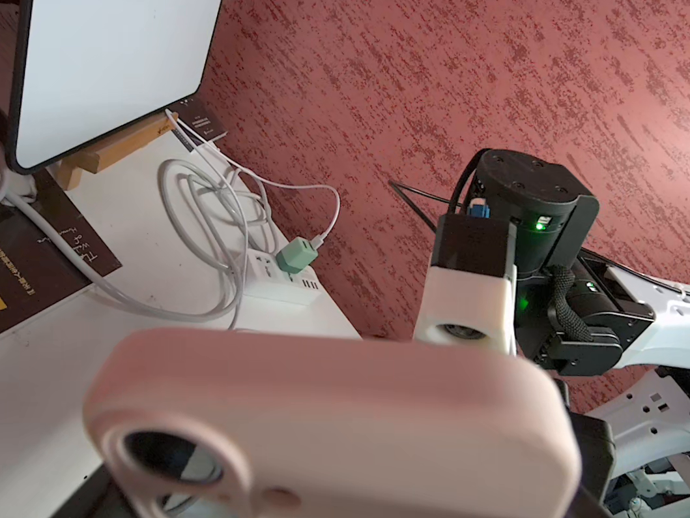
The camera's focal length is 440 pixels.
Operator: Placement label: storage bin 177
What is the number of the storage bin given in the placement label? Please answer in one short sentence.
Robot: The storage bin number is 177.
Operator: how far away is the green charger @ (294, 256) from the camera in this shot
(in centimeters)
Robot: 62.3 cm
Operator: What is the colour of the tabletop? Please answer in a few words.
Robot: The tabletop is white.
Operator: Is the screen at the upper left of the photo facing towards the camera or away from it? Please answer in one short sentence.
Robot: The screen is facing towards the camera.
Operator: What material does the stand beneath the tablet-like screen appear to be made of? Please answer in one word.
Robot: Wood
